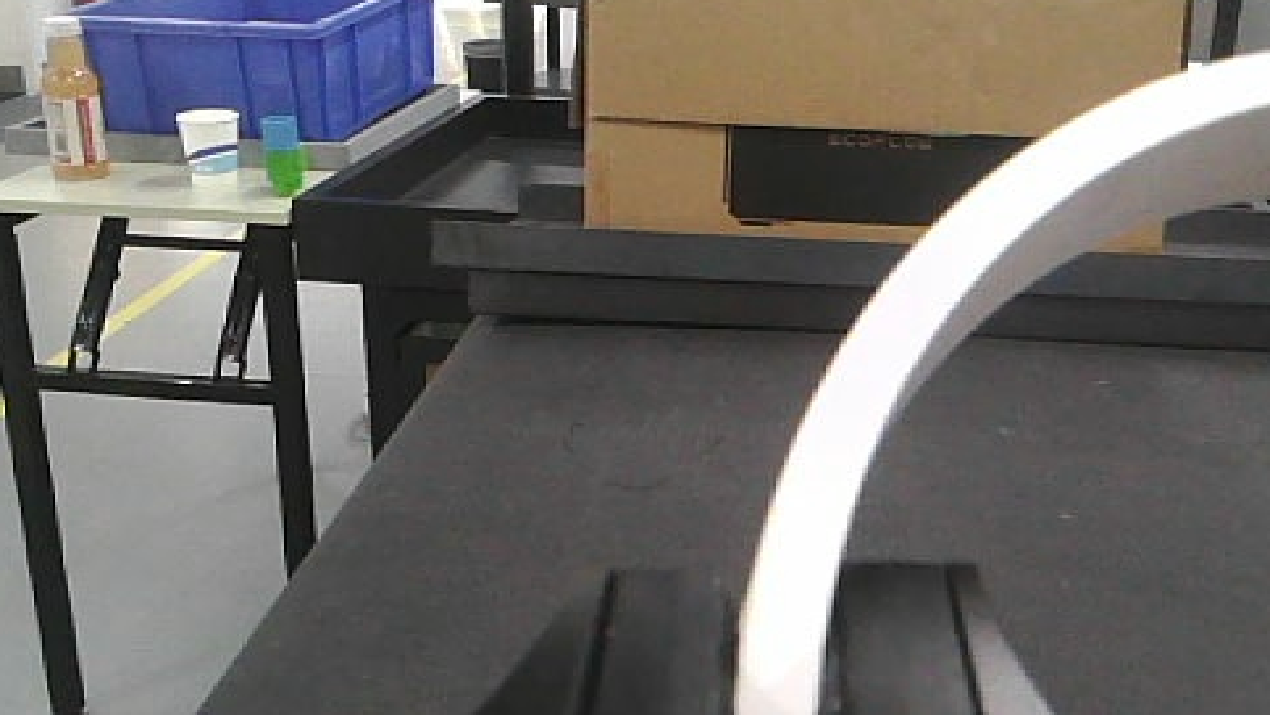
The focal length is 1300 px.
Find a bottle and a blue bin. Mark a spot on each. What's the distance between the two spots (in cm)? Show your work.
Bottle: pixel (77, 101), depth ≈ 164.0 cm
Blue bin: pixel (258, 46), depth ≈ 171.6 cm
Gap across the image ≈ 21.3 cm
Depth gap = 171.6 - 164.0 = 7.6 cm
Distance = sqrt(gap across the image^2 + depth gap^2) = sqrt(21.3^2 + 7.6^2) = 22.6 cm
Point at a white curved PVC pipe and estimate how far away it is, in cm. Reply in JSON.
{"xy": [1047, 222], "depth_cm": 12.3}
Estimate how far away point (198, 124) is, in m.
1.644
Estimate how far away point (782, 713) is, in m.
0.089
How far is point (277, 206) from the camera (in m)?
1.570
